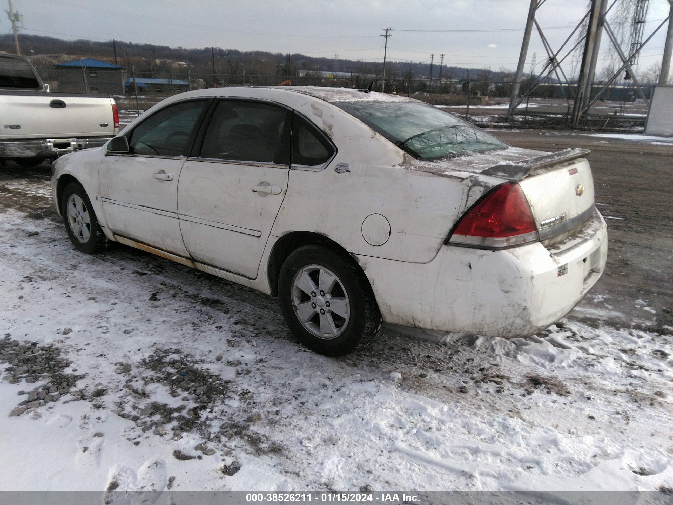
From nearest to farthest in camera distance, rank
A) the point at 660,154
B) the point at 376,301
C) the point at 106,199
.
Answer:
the point at 376,301 < the point at 106,199 < the point at 660,154

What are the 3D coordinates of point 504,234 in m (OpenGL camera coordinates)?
(0.86, 0.09, -2.44)

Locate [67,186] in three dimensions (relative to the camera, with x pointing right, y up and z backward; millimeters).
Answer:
(-2839, 694, -5020)

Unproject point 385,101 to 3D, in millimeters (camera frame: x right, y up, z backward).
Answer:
(374, 1146, -3623)

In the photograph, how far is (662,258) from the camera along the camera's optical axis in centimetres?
486

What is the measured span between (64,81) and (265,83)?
24.0 metres

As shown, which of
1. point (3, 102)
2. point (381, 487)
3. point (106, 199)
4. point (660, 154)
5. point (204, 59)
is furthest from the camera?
point (204, 59)

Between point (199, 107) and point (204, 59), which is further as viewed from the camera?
point (204, 59)

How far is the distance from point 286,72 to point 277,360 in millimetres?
34329

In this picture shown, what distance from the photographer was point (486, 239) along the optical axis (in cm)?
244

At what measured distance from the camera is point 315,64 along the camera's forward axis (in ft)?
177

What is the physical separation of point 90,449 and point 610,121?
2443cm

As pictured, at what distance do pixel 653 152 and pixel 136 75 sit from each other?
2207 centimetres

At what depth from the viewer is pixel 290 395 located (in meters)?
2.78

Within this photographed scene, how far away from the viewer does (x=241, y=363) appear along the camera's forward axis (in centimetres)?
309

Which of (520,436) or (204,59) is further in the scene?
(204,59)

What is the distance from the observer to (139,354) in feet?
10.4

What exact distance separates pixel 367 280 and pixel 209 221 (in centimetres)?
137

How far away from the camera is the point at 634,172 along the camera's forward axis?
970 centimetres

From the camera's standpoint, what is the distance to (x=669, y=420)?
256 cm

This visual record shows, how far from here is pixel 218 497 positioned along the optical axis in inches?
82.0

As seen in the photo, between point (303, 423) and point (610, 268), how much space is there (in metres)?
3.62

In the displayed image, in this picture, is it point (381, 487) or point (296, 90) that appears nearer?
point (381, 487)
